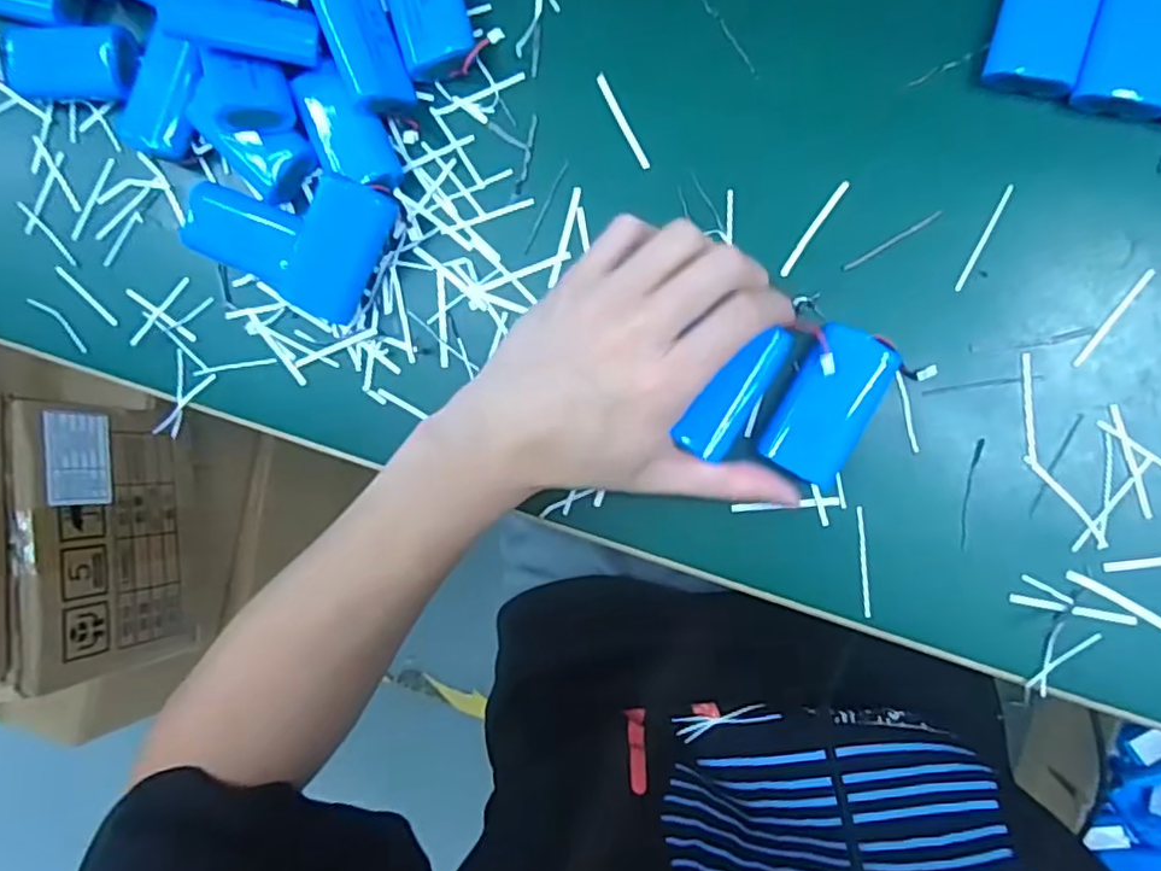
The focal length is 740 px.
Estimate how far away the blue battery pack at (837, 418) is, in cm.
32.7
